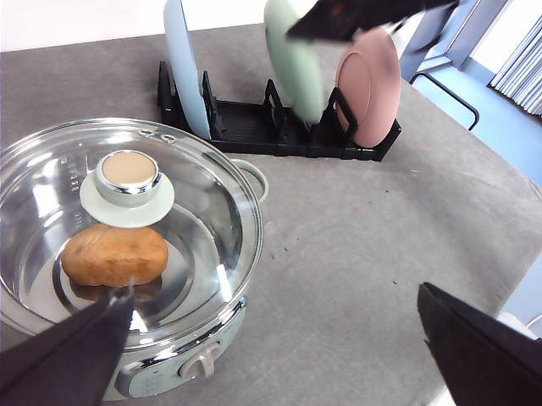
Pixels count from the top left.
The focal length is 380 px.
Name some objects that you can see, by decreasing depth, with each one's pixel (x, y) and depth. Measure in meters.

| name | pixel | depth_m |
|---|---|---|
| black dish rack | [268, 128] | 0.695 |
| pink plate | [368, 73] | 0.613 |
| blue plate | [184, 67] | 0.477 |
| brown bread roll | [99, 254] | 0.351 |
| electric pot | [185, 319] | 0.305 |

